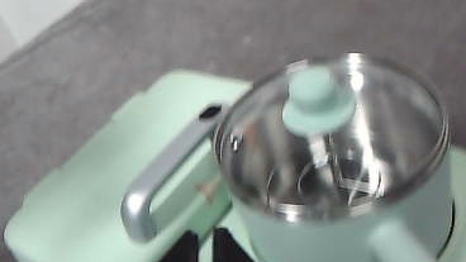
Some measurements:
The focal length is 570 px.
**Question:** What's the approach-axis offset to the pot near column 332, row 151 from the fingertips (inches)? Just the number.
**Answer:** 10.6

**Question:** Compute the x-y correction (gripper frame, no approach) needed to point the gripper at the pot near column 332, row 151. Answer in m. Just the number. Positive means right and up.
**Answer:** [+0.093, -0.104]

